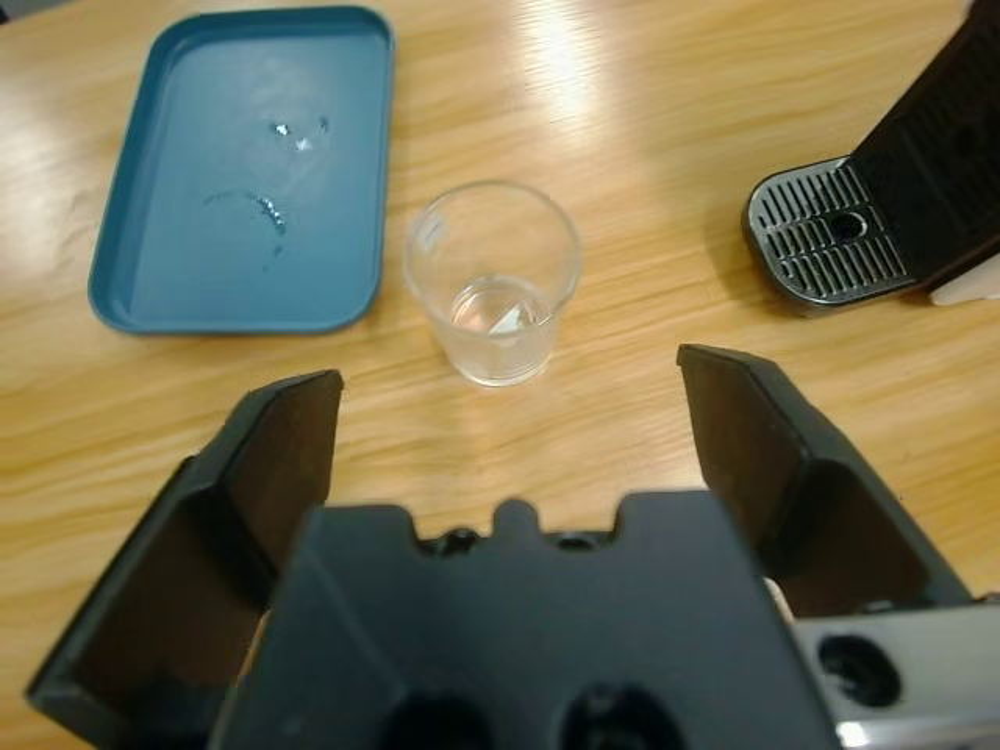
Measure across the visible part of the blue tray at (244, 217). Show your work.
Actual size: about 17.1 cm
Edge pixels: (119, 162), (386, 177)
Apparent size = sqrt((386 - 119)^2 + (177 - 162)^2) = 267 px
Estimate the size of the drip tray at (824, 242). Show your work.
Actual size: about 8.4 cm
Edge pixels: (782, 173), (859, 301)
Apparent size = sqrt((859 - 782)^2 + (301 - 173)^2) = 149 px
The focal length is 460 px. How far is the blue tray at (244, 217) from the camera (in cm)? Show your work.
Depth = focal length * actual size / apparent size = 460 * 17.1 / 267 = 29.5 cm
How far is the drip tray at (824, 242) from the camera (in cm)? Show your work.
Depth = focal length * actual size / apparent size = 460 * 8.4 / 149 = 25.9 cm
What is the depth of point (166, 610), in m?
0.066
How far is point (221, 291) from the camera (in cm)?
27.4
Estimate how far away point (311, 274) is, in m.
0.276
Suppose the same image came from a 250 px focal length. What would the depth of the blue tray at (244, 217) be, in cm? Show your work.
Depth = focal length * actual size / apparent size = 250 * 17.1 / 267 = 16.0 cm
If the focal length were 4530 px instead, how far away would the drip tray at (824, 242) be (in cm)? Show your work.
Depth = focal length * actual size / apparent size = 4530 * 8.4 / 149 = 255.4 cm
